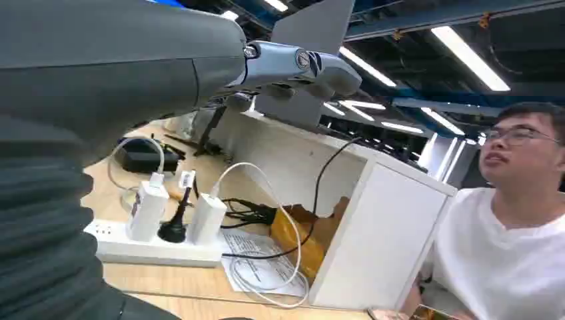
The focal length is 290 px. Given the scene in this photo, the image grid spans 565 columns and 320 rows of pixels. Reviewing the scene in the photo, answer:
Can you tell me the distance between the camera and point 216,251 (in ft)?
1.462

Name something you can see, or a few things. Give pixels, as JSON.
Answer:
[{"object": "white box", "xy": [380, 241]}, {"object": "power strip", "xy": [133, 247]}]
